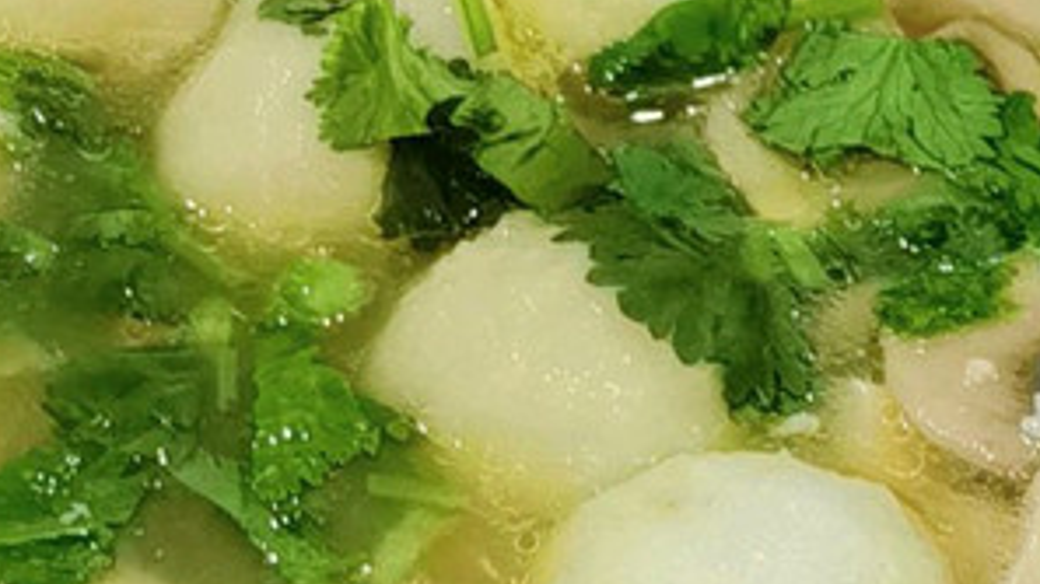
A straight line from the green herb garnish at pixel (705,274) to the cilantro sprig at pixel (166,372) would be 5.0 centimetres long.
